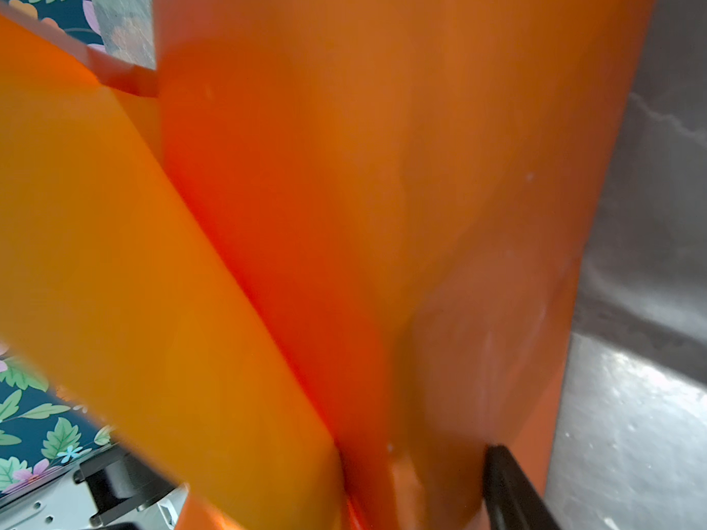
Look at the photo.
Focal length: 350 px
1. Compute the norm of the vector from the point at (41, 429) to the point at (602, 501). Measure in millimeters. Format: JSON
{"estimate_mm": 906}
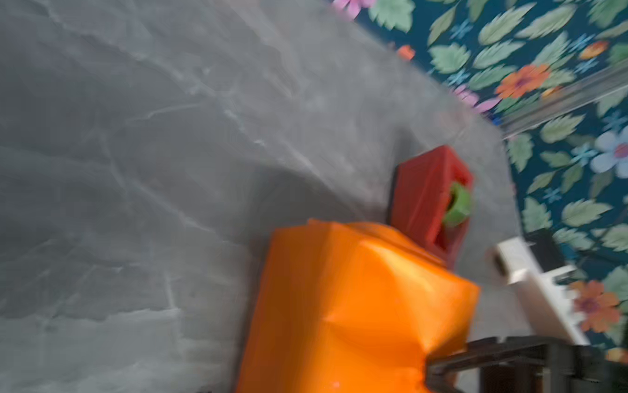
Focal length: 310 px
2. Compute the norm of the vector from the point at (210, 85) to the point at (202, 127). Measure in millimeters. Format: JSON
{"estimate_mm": 36}
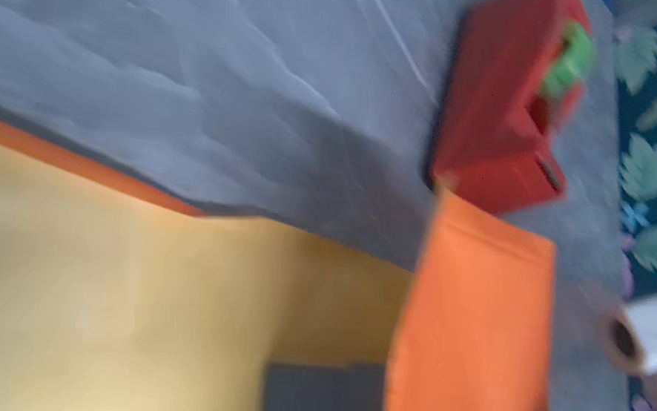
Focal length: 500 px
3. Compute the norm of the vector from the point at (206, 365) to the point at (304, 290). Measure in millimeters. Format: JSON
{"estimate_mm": 70}
